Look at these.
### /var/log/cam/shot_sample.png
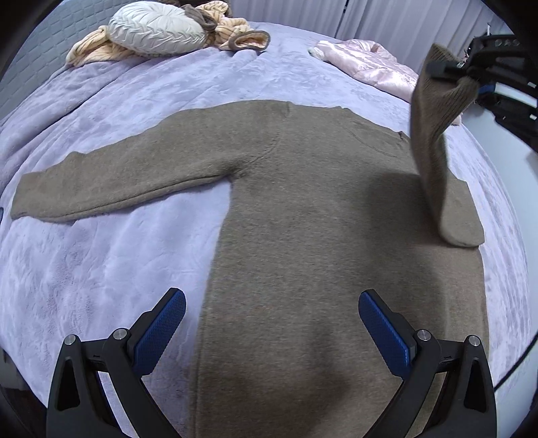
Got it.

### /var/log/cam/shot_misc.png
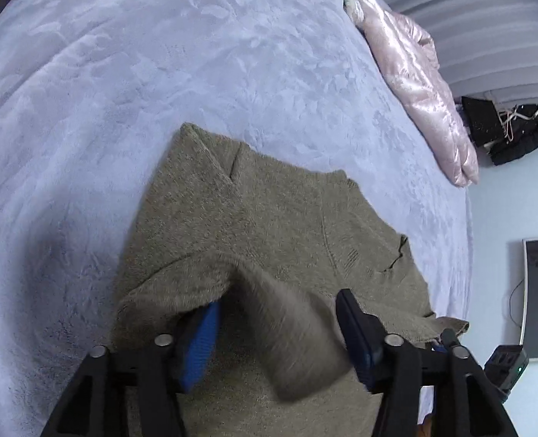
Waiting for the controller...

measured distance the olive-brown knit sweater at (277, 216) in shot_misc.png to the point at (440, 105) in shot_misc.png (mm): 477
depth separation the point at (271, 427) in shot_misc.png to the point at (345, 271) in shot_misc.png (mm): 75
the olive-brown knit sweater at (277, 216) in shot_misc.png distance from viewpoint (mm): 154
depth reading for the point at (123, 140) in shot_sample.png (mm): 213
